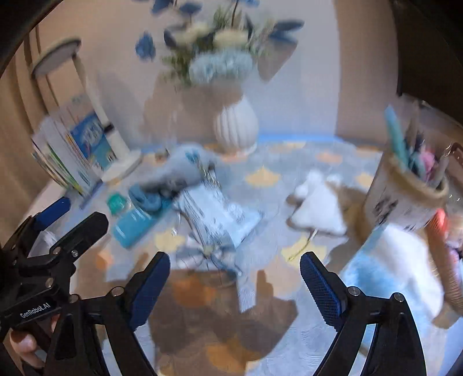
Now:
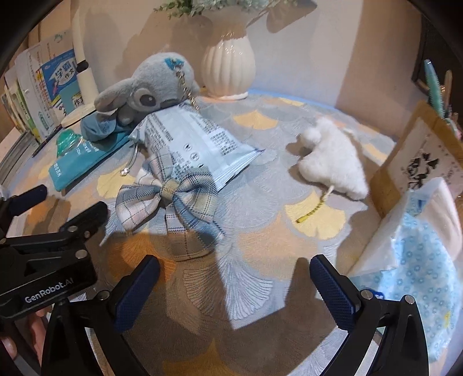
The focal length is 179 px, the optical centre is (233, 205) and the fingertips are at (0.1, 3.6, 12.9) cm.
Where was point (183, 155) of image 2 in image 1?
[213, 227]
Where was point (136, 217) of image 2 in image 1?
[190, 266]
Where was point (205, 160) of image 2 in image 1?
[227, 228]
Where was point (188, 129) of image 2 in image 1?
[213, 207]
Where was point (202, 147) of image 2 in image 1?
[223, 219]
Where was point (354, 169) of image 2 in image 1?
[332, 215]
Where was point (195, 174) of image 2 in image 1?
[221, 241]
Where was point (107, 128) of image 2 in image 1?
[154, 201]
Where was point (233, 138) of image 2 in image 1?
[243, 209]
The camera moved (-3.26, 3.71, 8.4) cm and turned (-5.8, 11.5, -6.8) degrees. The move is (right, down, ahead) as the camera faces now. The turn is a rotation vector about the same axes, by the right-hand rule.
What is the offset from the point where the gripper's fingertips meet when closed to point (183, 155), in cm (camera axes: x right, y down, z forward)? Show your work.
Match in image 1: (213, 227)
Lens distortion: too large to triangulate
Depth by eye ≈ 12.9 cm
Right of the camera ≈ -3.8 cm
Down from the camera ≈ -3.8 cm
From the fingertips = (right, down, depth) - fingertips = (-3.8, -3.8, 12.9) - (0.1, 3.6, 12.9) = (-3.9, -7.4, 0.0) cm
Is that point where the fingertips would close? no
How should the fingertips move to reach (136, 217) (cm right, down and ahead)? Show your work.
Match in image 1: (190, 266)
Lens distortion: too large to triangulate
Depth by eye ≈ 11.5 cm
Right of the camera ≈ -7.0 cm
Down from the camera ≈ 0.9 cm
From the fingertips = (right, down, depth) - fingertips = (-7.0, 0.9, 11.5) - (0.1, 3.6, 12.9) = (-7.1, -2.7, -1.4) cm
Is that point where the fingertips would close? no
